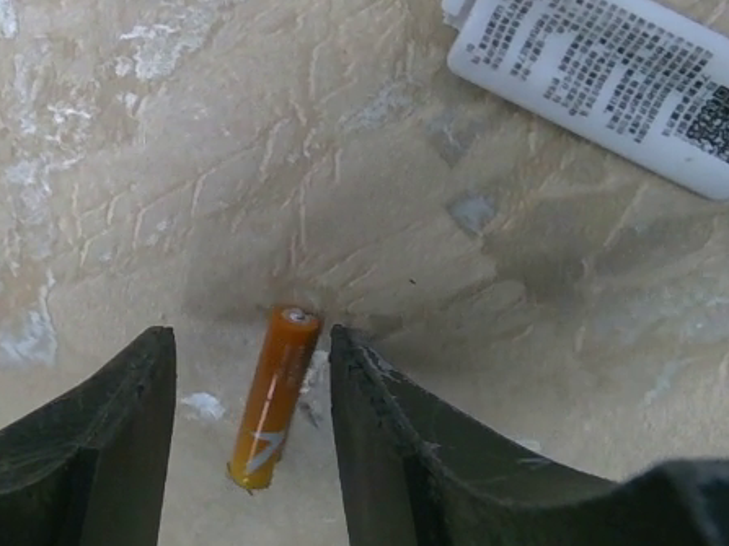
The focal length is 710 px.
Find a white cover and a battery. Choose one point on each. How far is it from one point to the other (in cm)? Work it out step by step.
White cover: pixel (630, 69), depth ≈ 11.9 cm
Battery: pixel (276, 395), depth ≈ 15.2 cm
Offset in the image plane ≈ 8.6 cm
Depth offset = 15.2 - 11.9 = 3.3 cm
Distance = sqrt(offset in the image plane^2 + depth offset^2) = sqrt(8.6^2 + 3.3^2) = 9.2 cm
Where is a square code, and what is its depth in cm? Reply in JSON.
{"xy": [726, 126], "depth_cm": 11.9}
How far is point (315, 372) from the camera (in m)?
0.156
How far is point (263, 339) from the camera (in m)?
0.157
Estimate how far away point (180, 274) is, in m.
0.158
